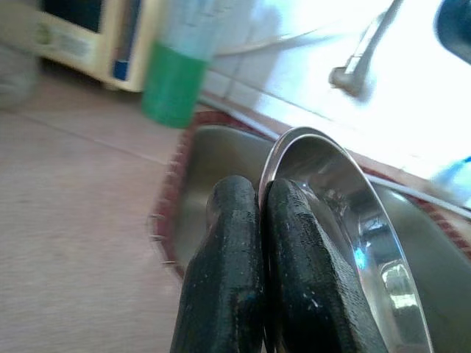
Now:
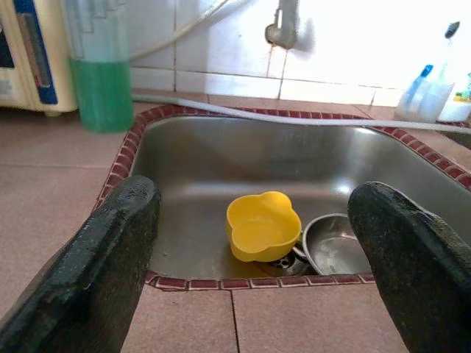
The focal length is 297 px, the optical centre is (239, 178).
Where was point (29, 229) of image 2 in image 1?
[88, 213]
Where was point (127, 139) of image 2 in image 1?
[182, 137]
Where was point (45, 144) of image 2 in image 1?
[102, 118]
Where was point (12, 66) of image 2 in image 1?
[96, 31]
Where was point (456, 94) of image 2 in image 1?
out of view
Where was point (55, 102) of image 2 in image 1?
[123, 78]
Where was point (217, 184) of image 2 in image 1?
hidden
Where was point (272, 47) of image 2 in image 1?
[332, 88]
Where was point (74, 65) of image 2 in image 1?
[158, 50]
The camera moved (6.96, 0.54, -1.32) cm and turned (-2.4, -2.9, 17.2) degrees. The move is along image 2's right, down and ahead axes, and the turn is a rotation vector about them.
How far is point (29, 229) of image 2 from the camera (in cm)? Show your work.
Same point in image 1: (88, 213)
Lens distortion: small
With the camera's turn undone = (88, 213) rotated by (2.4, 2.9, -17.2) degrees = (122, 240)
Parallax in x = 122 − 29 = 93 px
Pixels from centre = 122 − 239 = -117 px
Depth = (focal length × move right − pixels from centre × move ahead) / parallax = (297 × 6.96 − (-117) × (-1.32)) / 93 = (2067.12 − 154.44) / 93 = 1912.68 / 93 = 20.6 cm
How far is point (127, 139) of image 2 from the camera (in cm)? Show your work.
Same point in image 1: (182, 137)
Lens distortion: small
With the camera's turn undone = (182, 137) rotated by (2.4, 2.9, -17.2) degrees = (186, 141)
Parallax in x = 186 − 127 = 59 px
Pixels from centre = 186 − 239 = -53 px
Depth = (focal length × move right − pixels from centre × move ahead) / parallax = (297 × 6.96 − (-53) × (-1.32)) / 59 = (2067.12 − 69.96) / 59 = 1997.16 / 59 = 33.9 cm
